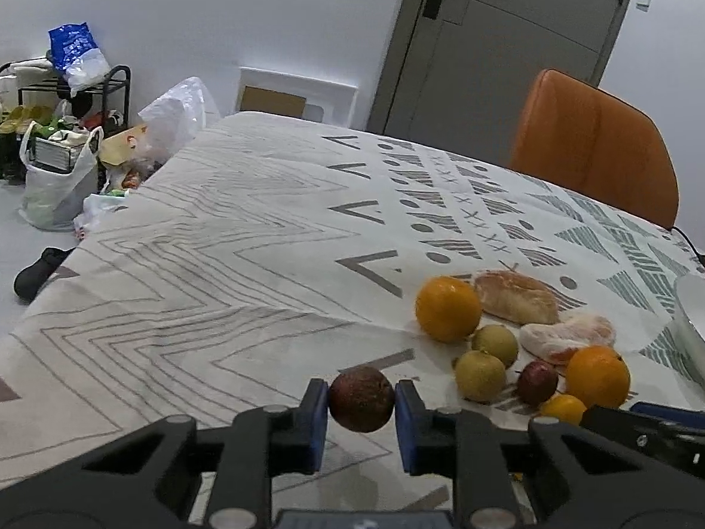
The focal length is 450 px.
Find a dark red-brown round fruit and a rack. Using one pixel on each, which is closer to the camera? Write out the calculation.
Dark red-brown round fruit: at (361, 398), depth ≈ 13.3 cm
Rack: at (64, 125), depth ≈ 126.8 cm
Depths: 13.3 < 126.8
Answer: dark red-brown round fruit
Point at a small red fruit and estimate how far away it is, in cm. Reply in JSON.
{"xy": [537, 382], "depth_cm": 22.1}
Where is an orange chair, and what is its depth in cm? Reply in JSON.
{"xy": [595, 143], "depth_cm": 81.0}
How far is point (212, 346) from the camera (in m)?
0.204
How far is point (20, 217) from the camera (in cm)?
130.2
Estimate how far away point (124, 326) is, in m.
0.195
